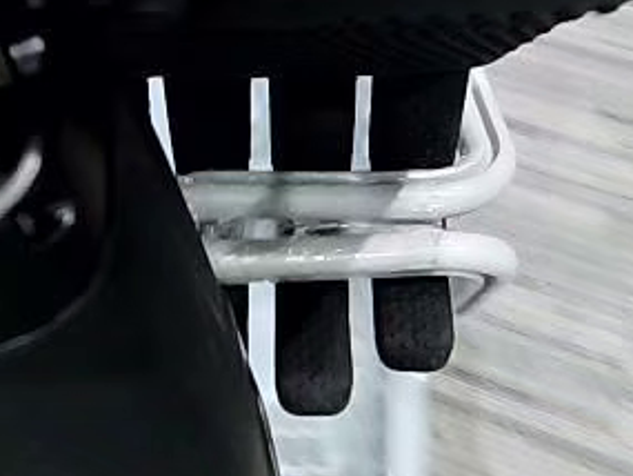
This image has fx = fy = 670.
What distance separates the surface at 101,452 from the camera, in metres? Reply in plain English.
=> The camera is separated from the surface at 101,452 by 0.067m.
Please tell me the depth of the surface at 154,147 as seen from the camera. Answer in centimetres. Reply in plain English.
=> The distance from the camera to the surface at 154,147 is 6.6cm.
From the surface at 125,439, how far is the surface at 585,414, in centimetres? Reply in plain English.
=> The estimated distance from the surface at 585,414 to the surface at 125,439 is 63.0cm.
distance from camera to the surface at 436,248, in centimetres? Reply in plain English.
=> The distance from the camera to the surface at 436,248 is 11.1cm.
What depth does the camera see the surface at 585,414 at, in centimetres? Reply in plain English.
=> The camera sees the surface at 585,414 at a depth of 62.3cm.
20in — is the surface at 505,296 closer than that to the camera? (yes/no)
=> no
